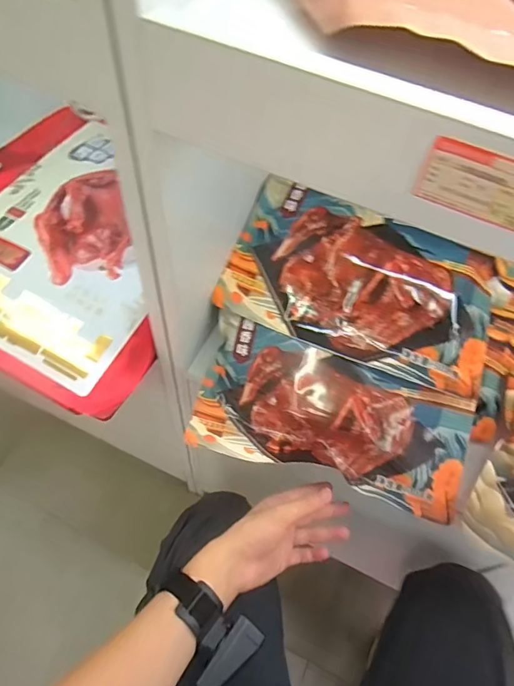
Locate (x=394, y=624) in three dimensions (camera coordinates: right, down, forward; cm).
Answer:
(17.9, 36.5, 61.9)

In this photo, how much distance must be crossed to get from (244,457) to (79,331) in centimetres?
24.0

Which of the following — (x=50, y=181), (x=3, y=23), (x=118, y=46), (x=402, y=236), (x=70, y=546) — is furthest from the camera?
(x=70, y=546)

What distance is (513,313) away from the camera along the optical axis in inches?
21.72

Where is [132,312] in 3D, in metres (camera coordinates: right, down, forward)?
(-0.147, -0.036, 0.563)

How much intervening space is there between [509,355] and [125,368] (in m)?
0.444

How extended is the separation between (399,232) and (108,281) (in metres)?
0.348

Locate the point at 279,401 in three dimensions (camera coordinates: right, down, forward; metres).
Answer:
(0.026, 0.066, 0.540)

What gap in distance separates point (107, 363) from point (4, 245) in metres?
0.202

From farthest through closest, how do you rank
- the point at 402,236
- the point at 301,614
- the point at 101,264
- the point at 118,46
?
the point at 301,614 > the point at 101,264 > the point at 402,236 > the point at 118,46

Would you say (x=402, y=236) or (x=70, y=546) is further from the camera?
(x=70, y=546)

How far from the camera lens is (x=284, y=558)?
0.522 m

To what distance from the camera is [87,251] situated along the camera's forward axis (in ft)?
1.956

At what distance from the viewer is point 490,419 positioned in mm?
556

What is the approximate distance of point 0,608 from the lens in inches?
40.56

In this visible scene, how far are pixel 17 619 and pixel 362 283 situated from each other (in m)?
1.057

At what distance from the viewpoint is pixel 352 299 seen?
533 mm

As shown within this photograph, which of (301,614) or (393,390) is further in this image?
(301,614)

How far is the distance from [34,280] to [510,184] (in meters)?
0.524

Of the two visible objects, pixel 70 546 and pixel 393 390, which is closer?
pixel 393 390

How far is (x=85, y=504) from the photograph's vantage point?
1.088 m

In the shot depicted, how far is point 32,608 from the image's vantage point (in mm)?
1051

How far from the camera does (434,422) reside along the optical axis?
1.732 feet
